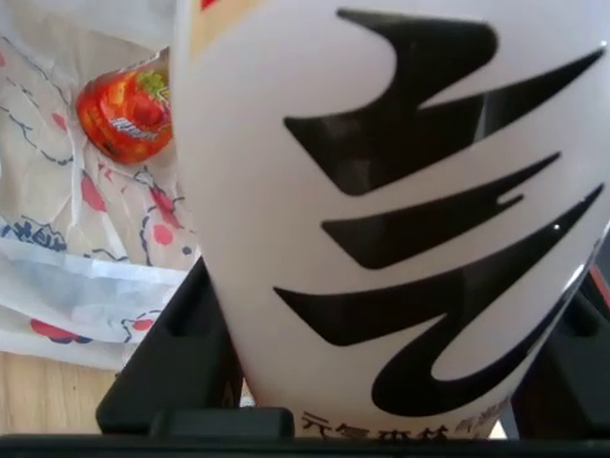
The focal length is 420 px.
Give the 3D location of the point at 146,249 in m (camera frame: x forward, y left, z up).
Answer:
(0.309, 0.112, -0.015)

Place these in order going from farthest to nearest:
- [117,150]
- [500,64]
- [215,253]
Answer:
[117,150] > [215,253] > [500,64]

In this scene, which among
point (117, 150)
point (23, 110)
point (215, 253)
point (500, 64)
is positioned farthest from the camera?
point (117, 150)

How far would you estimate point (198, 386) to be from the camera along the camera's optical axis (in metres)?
0.072

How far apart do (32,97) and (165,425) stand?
0.923 ft

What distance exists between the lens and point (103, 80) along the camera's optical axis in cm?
30.4

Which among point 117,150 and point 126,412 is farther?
point 117,150

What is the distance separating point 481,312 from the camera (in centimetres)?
6.0

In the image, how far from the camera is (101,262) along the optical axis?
9.48 inches

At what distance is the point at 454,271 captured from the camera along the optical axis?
0.184 feet

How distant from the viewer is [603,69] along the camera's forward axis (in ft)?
0.149

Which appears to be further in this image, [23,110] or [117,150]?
[117,150]

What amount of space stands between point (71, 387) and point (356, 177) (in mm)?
221

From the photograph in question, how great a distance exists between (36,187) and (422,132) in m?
0.257

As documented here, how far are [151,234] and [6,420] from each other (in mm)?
157

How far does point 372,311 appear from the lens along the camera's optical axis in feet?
0.197

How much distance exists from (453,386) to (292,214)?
0.041 meters

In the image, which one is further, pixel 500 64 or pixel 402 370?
pixel 402 370

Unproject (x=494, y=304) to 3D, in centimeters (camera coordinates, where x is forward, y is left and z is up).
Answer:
(6.0, -2.8, -1.1)

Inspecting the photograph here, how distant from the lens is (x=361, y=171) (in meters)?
0.050

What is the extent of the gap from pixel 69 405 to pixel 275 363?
0.604 feet

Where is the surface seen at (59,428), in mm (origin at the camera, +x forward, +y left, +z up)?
(202, 113, -92)

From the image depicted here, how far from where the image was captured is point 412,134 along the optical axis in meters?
0.048
